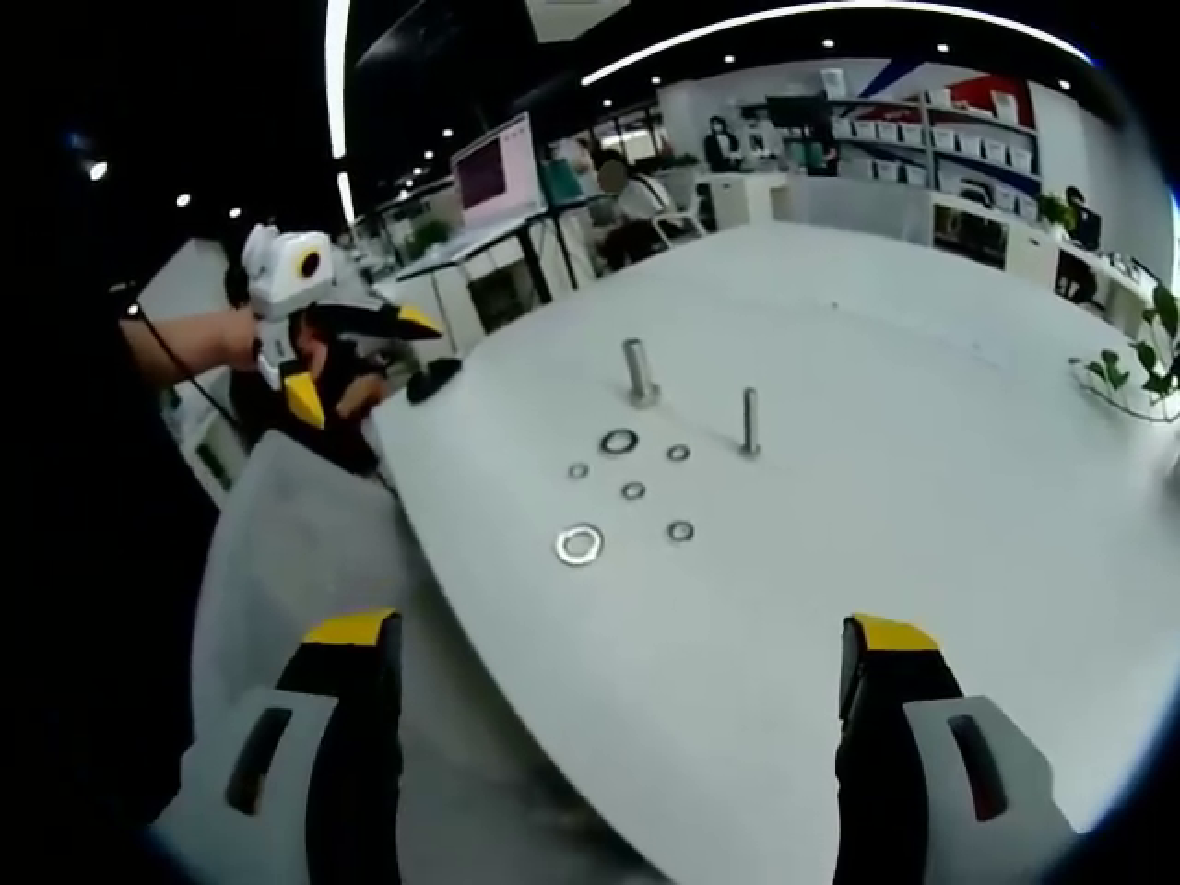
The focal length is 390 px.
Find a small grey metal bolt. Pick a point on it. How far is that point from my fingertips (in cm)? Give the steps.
Where the fingertips would meet: at (615, 628), depth ≈ 12.5 cm
Small grey metal bolt: at (646, 391), depth ≈ 37.8 cm
Ahead = object depth - fingertip depth = 37.8 - 12.5 = 25.3 cm
Right of the fingertips ≈ 3.7 cm
Down from the fingertips ≈ -11.9 cm
Straight-line distance = √(ahead² + right² + down²) = √(25.3² + 3.7² + (-11.9)²) = 28.2 cm
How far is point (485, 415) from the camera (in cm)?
45.4
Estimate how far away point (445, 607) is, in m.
0.266
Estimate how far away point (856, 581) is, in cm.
19.6
